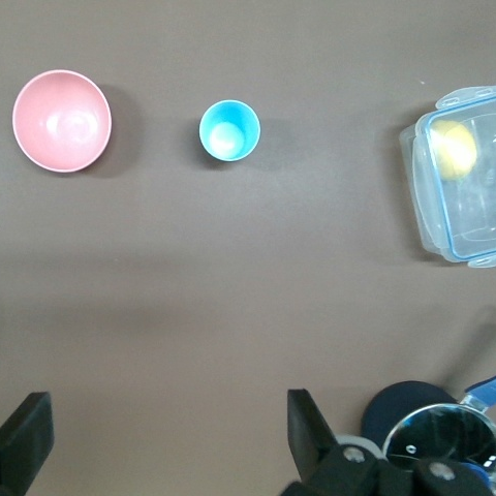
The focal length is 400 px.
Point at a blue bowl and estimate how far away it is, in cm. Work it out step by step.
Position in the image: (228, 124)
Edges: (229, 100), (229, 160)
Apparent size = 160 - 100 = 60 px
Actual size ≈ 8.6 cm
Distance = focal length * actual size / apparent size = 400 * 8.6 / 60 = 57.3 cm
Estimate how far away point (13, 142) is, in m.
0.595
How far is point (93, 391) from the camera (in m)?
0.636
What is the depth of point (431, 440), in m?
0.546
